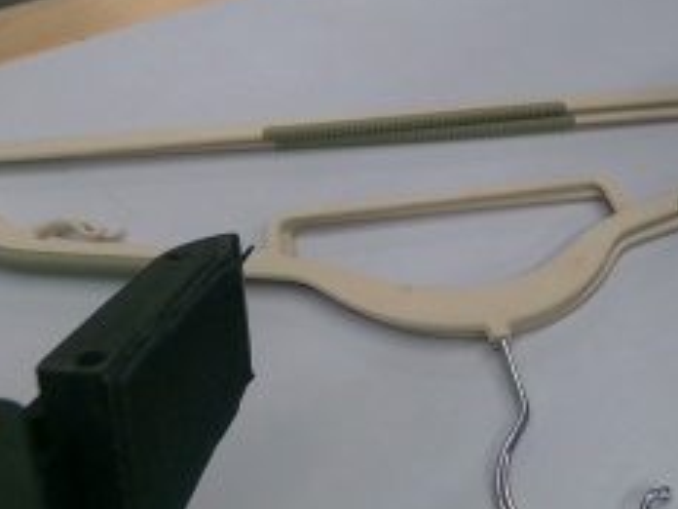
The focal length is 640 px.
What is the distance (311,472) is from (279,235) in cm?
9.9

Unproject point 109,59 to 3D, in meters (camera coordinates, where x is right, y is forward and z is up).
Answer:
(-0.118, 0.347, 0.102)

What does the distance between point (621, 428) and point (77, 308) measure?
0.646ft

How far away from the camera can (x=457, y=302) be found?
23.8 centimetres

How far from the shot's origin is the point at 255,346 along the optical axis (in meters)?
0.232

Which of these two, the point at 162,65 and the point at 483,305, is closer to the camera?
the point at 483,305

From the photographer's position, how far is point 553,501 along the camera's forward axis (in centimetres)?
19.2

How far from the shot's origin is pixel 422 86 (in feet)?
1.093

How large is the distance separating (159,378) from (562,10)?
39.1 cm

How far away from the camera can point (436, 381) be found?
0.220 m

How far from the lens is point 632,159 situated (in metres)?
0.294

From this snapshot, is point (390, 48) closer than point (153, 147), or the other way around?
point (153, 147)

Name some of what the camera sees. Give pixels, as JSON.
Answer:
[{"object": "hangers", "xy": [419, 220]}, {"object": "wire hook", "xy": [501, 469]}]

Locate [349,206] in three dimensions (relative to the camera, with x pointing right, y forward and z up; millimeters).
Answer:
(5, 271, 21)

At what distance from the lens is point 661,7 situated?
1.285 ft

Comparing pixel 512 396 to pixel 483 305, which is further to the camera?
pixel 483 305

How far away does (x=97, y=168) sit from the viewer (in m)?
0.293

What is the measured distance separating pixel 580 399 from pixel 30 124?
0.886 feet
